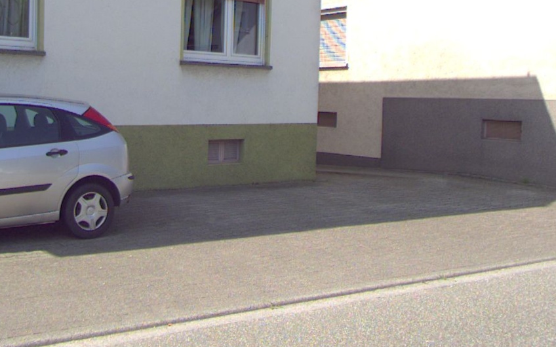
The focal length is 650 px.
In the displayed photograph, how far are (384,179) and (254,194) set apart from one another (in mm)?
3350

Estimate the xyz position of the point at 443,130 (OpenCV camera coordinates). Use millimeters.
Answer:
(3532, -942, 15000)

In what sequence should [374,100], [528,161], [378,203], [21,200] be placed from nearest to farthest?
[21,200] → [378,203] → [528,161] → [374,100]

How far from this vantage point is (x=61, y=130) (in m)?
6.57

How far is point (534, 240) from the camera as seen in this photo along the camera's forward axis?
835cm

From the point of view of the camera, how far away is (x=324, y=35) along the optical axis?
17310 millimetres

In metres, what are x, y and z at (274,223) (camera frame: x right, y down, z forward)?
(-0.07, 0.57, 7.82)

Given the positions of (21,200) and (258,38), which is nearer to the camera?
(21,200)

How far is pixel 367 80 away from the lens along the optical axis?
643 inches

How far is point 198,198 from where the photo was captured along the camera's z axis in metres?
9.18

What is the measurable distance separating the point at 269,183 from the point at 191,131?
5.33 ft

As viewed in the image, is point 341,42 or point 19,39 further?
point 341,42

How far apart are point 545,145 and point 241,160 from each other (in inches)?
240

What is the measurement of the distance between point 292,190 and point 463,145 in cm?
561

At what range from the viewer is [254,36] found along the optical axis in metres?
11.3

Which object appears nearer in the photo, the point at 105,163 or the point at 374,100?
the point at 105,163

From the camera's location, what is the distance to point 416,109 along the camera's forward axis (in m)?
15.4

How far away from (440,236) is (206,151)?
13.8ft

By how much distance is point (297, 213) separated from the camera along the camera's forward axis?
28.3 feet

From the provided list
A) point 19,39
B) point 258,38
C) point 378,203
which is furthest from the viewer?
point 258,38

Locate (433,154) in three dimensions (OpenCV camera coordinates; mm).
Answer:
(3342, -440, 15211)

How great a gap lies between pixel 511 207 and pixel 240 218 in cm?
435

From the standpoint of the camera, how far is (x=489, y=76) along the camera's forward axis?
14213 millimetres
